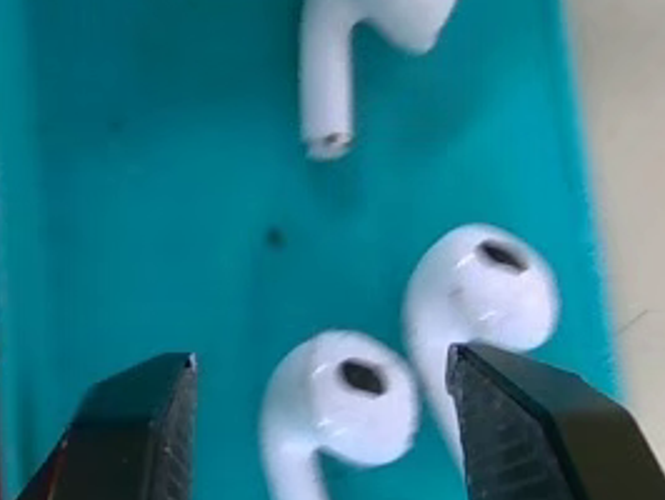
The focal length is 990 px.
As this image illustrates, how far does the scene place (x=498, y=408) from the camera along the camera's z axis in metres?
0.087

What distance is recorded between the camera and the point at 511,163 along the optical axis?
154 mm

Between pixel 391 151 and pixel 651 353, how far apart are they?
0.171 ft

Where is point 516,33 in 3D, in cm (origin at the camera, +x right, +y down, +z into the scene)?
(2.8, -3.4, 15.8)

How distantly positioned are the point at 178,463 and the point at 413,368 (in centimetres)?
5.8

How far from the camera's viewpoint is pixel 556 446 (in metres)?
0.074

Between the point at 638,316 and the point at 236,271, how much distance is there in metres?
0.065

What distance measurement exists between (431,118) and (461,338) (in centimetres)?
3.6

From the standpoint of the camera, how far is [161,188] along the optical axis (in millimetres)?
142

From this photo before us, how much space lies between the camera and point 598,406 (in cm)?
7.9

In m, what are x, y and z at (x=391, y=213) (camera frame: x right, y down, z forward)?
(0.008, -0.005, 0.149)

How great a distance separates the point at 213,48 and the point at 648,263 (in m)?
0.076

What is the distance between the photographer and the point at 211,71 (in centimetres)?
14.8

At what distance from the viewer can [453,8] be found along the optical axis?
157 millimetres

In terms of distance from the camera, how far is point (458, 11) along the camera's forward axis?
0.515 ft

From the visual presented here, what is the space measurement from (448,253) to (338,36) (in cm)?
3.5

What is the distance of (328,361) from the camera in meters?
0.130

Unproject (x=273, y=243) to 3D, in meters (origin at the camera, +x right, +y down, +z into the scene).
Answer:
(-0.009, -0.001, 0.145)
